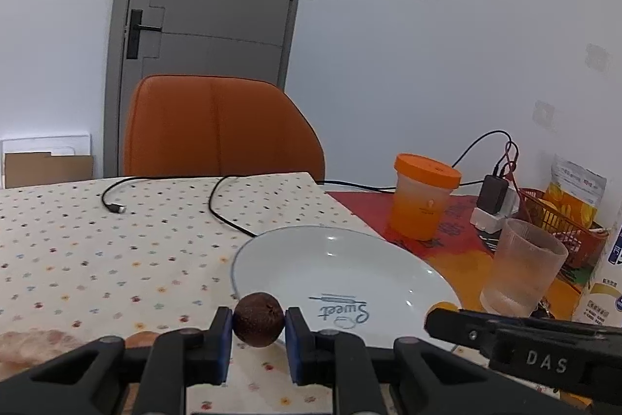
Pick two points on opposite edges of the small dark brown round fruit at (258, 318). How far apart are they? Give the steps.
Physical size ≈ 2.2 cm
Edge pixels: (258, 292), (258, 347)
Apparent size = 347 − 292 = 55 px
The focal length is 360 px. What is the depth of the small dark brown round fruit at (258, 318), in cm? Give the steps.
Depth = focal length × physical size ÷ apparent size = 360 × 2.2 ÷ 55 = 14.4 cm
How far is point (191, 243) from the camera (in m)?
0.396
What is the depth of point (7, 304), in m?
0.254
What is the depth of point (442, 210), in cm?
48.8
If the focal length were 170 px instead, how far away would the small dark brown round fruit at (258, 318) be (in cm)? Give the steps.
Depth = focal length × physical size ÷ apparent size = 170 × 2.2 ÷ 55 = 6.8 cm
